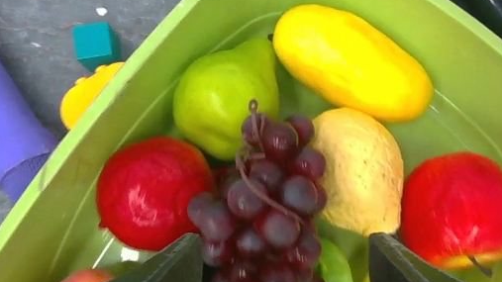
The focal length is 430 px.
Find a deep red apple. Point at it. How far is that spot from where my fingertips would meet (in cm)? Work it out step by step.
Where the fingertips would meet: pixel (285, 241), depth ≈ 14.9 cm
Deep red apple: pixel (461, 231), depth ≈ 25.7 cm
Ahead = object depth - fingertip depth = 25.7 - 14.9 = 10.8 cm
Right of the fingertips ≈ 10.5 cm
Down from the fingertips ≈ 0.6 cm
Straight-line distance = √(ahead² + right² + down²) = √(10.8² + 10.5² + 0.6²) = 15.1 cm
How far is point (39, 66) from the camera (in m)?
0.32
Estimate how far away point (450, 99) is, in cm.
31.5
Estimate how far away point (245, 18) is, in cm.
28.6
